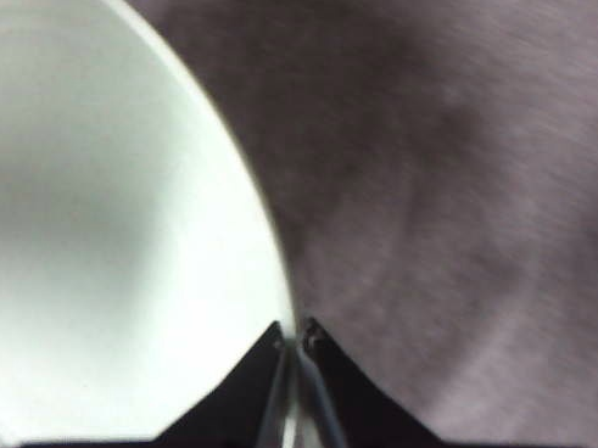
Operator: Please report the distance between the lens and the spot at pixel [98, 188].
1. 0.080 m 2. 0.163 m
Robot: 2
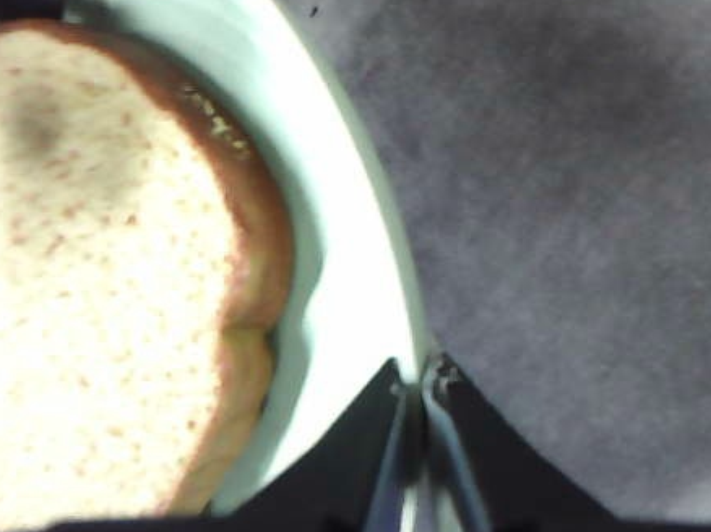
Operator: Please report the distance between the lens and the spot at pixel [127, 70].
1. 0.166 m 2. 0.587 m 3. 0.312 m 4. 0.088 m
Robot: 1
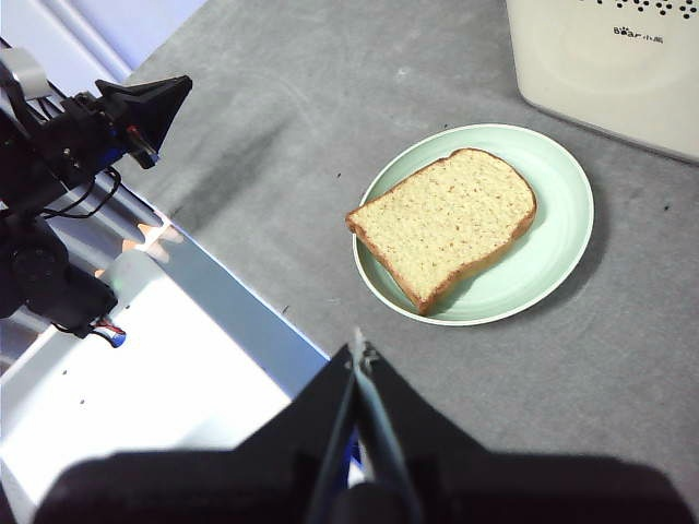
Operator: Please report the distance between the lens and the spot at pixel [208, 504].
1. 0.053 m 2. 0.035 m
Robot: 1
